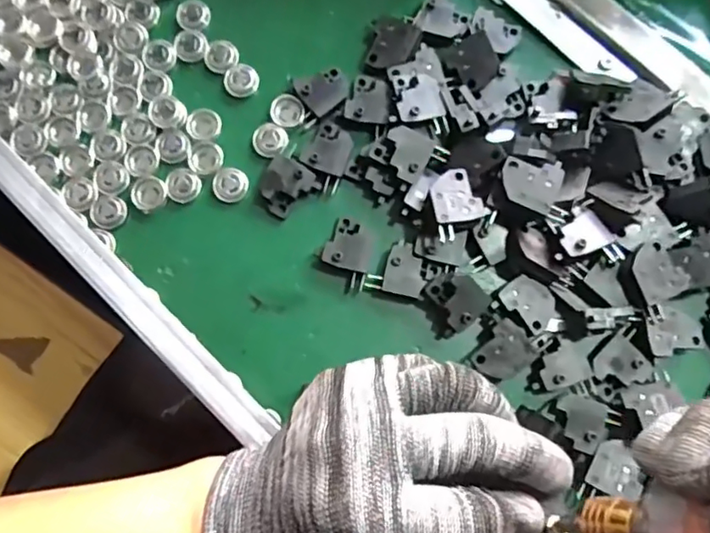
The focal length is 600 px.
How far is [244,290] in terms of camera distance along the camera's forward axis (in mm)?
303

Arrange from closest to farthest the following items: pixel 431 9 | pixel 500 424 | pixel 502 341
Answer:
pixel 500 424 < pixel 502 341 < pixel 431 9

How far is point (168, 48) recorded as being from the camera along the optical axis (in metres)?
0.322

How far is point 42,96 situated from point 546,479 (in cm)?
30.6

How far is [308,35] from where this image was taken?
33.1cm

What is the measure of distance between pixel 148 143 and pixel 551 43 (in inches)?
8.89

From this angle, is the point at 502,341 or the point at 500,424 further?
the point at 502,341

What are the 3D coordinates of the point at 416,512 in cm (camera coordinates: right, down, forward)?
(1.9, 7.7, 18.9)

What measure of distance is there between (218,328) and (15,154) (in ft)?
0.460

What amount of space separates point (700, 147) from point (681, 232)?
0.048 m

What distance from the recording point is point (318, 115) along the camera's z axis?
315mm

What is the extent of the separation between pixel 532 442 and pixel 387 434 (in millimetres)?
52

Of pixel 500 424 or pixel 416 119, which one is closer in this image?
pixel 500 424

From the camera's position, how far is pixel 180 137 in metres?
0.312

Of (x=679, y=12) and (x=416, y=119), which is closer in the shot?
(x=416, y=119)

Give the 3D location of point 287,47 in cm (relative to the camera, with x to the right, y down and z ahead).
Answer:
(-3.8, -12.1, 32.8)

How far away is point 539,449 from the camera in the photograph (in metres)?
0.213

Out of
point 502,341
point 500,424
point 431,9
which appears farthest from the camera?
point 431,9

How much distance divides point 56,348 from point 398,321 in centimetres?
35.3

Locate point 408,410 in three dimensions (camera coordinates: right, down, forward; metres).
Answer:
(0.019, 0.051, 0.215)

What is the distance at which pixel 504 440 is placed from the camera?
0.675 ft

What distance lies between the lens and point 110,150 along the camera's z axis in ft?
1.013

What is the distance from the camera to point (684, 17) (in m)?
0.343
